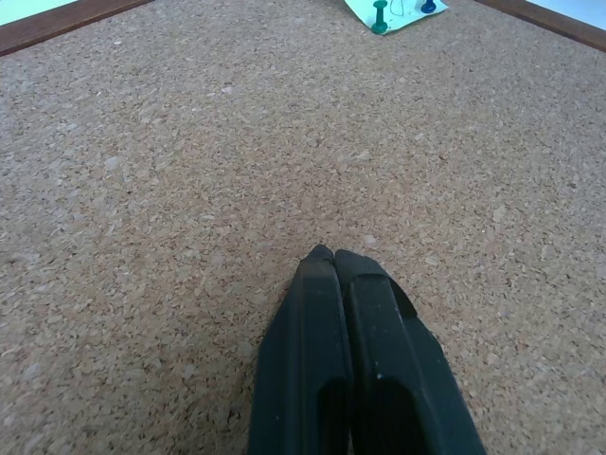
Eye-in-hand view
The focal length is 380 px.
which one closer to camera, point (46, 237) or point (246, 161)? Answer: Point (46, 237).
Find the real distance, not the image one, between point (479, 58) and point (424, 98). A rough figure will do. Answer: 5 centimetres.
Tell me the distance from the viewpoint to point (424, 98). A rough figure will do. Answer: 16 centimetres.
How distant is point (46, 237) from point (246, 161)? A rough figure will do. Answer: 6 centimetres.
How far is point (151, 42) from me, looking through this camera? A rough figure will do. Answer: 16 centimetres.
